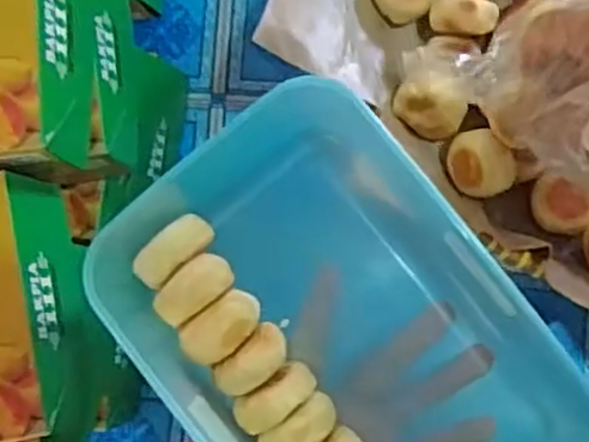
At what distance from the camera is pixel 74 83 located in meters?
0.405

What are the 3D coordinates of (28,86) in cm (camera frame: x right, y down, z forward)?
(-12.3, -6.1, 37.2)

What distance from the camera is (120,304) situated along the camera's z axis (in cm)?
36.5

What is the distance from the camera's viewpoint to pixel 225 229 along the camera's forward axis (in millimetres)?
406

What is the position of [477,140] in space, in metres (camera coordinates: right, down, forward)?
(0.102, -0.045, 0.447)

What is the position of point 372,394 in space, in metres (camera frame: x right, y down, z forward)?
(0.041, 0.091, 0.414)

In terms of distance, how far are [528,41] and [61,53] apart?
0.230 metres

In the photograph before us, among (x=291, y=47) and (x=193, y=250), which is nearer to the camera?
(x=193, y=250)

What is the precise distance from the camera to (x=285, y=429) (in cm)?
37.5

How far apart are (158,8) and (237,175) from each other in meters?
0.244

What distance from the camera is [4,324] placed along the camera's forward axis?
0.367 meters

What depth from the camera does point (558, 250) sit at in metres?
0.463

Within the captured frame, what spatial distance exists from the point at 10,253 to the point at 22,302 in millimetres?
24

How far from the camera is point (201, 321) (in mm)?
376

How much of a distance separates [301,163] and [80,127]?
11.3 cm

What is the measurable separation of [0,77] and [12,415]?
0.156 meters

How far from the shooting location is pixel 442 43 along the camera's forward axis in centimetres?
47.3

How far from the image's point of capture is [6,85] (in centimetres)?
37.4

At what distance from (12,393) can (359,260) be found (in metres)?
0.182
